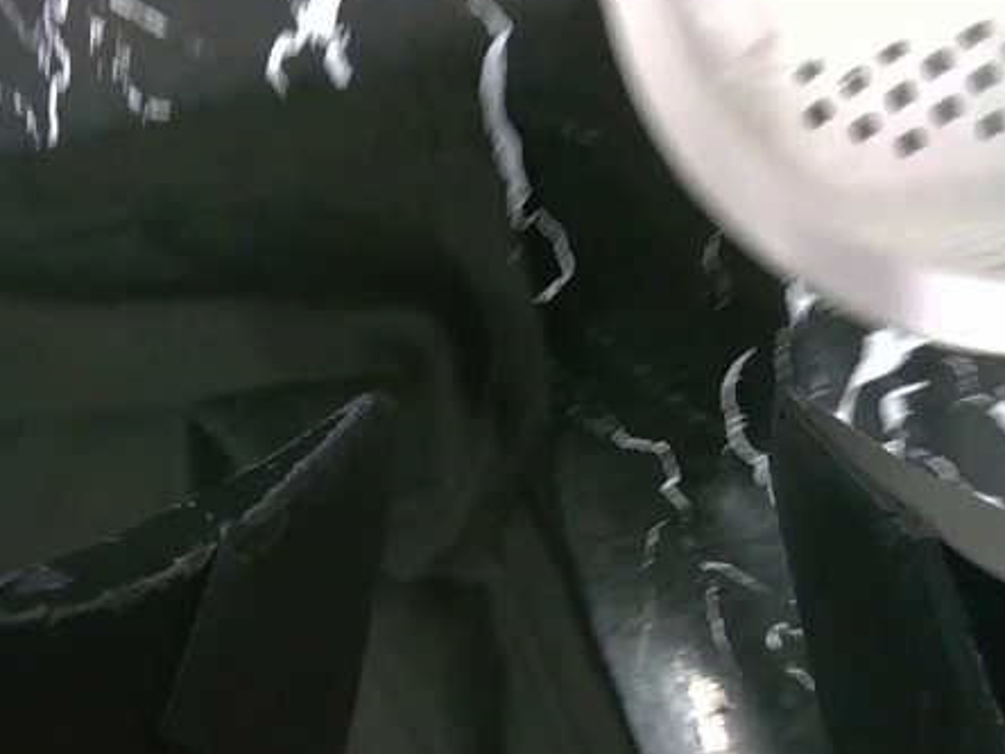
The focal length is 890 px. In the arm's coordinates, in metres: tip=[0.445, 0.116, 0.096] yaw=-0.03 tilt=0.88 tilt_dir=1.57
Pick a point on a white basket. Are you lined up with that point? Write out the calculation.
White basket: at (978, 78)
Spot straight below the gripper: (594, 380)
Offset right in the picture: about 0.098 m
Offset up in the picture: about 0.075 m
Picture right, in the arm's axes = (cos(yaw), sin(yaw)) = (cos(-0.03), sin(-0.03)) = (1.000, -0.030)
Picture up, in the arm's axes = (-sin(yaw), cos(yaw)) = (0.030, 1.000)
Move = offset right * picture right + offset up * picture up = 0.098 * (1.000, -0.030) + 0.075 * (0.030, 1.000) = (0.100, 0.072) m
New position = tip + move = (0.445, 0.116) + (0.100, 0.072) = (0.545, 0.188) m
Length of the move = sqrt(0.100^2 + 0.072^2) = 0.123 m
Lined up (within 0.02 m)? 0.123 >= 0.02, so no
